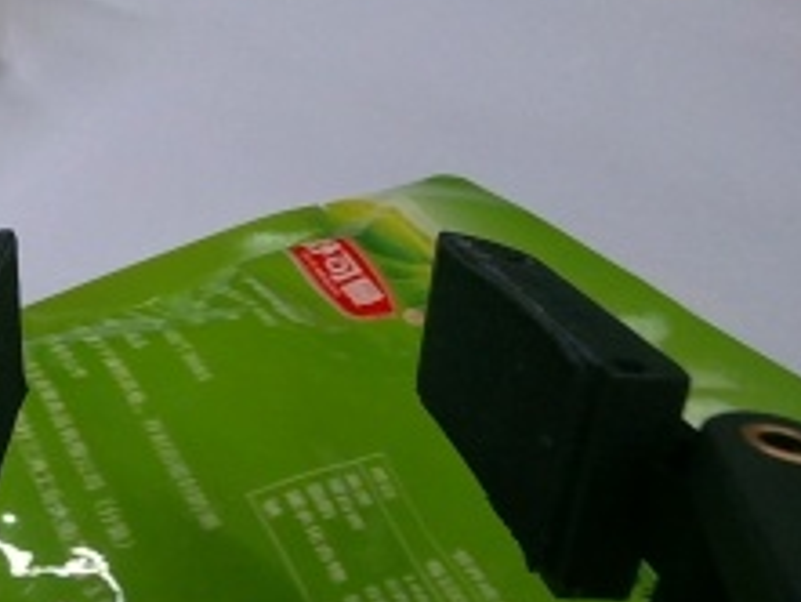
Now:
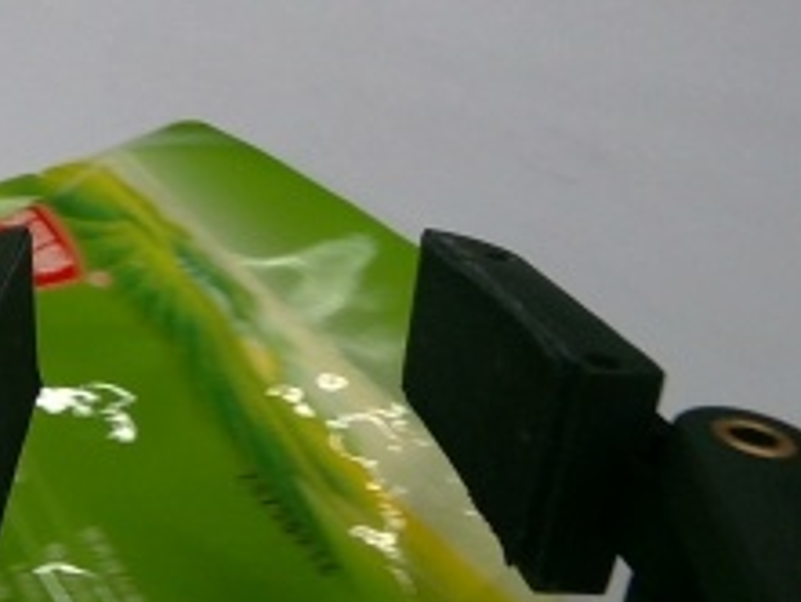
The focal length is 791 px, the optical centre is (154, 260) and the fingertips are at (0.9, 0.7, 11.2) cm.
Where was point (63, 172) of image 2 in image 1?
[348, 209]
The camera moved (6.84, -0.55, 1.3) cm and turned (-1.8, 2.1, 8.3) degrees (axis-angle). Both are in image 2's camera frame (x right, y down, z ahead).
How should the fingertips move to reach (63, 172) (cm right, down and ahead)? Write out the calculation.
Match in image 1: (348, 209)
Lens distortion: small
Without the rotation = (348, 209) rotated by (1.8, -2.1, -8.3) degrees = (307, 159)
Disparity in x = 307 - 63 = 244 px
Pixels from centre = 307 - 154 = 153 px
Depth = (focal length * move right - pixels from centre * move ahead) / disparity = (791 * 6.84 - 153 * 1.3) / 244 = (5410.44 - 198.9) / 244 = 5211.54 / 244 = 21.4 cm
Right of the camera = (x - centre x) * depth / focal length = (63 - 154) * 21.4 / 791 = -2.5 cm
Down from the camera = (y - centre y) * depth / focal length = (172 - 260) * 21.4 / 791 = -2.4 cm
From the fingertips = (right, down, depth) - fingertips = (-2.5, -2.4, 21.4) - (0.9, 0.7, 11.2) = (-3.4, -3.1, 10.2) cm
Between the fingers? no
